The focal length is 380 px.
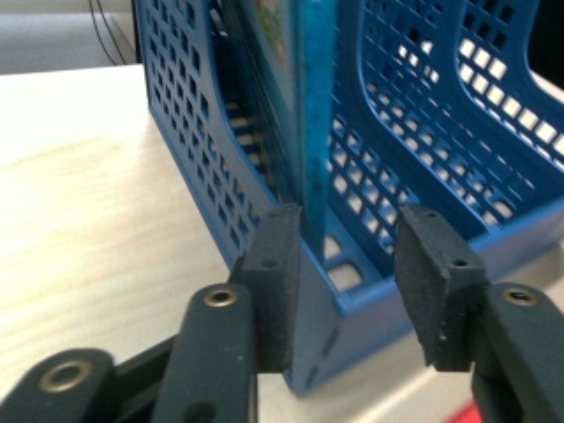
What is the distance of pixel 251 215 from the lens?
0.583ft

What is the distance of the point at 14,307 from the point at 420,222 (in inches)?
8.02

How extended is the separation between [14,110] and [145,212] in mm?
141

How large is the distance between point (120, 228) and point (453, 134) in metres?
0.229

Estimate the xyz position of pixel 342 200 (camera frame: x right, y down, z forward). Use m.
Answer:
(0.042, -0.008, 0.257)

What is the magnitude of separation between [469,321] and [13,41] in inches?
77.91

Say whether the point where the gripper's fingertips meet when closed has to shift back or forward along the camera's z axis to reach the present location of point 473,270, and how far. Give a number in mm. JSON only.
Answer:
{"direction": "back", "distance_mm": 41}

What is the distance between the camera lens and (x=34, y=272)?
0.701ft

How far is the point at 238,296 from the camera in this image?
0.069 metres

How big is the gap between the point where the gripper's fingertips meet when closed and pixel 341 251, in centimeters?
14.5

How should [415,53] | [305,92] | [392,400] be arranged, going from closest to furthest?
[305,92]
[392,400]
[415,53]

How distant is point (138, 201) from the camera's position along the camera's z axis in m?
0.256

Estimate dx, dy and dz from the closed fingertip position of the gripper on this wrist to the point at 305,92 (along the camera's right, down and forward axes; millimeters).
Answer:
(-12, -40, -4)

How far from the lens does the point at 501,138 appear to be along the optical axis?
9.05 inches

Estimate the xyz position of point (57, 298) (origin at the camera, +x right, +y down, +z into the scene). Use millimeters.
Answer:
(-116, 45, 206)

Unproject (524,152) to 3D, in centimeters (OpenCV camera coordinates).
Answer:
(14.7, -3.6, 22.0)

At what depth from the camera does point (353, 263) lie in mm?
248

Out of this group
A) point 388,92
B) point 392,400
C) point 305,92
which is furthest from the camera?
point 388,92

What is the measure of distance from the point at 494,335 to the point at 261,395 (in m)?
0.151

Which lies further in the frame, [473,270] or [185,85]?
[185,85]

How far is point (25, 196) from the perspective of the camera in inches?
9.65

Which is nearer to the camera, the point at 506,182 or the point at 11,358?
the point at 11,358

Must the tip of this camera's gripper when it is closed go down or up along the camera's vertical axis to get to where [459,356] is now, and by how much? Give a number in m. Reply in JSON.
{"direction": "down", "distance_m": 0.023}

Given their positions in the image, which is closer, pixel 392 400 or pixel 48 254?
pixel 392 400

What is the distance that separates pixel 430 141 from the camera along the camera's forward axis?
279 mm

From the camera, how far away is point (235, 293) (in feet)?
0.230

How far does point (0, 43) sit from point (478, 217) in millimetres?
1925
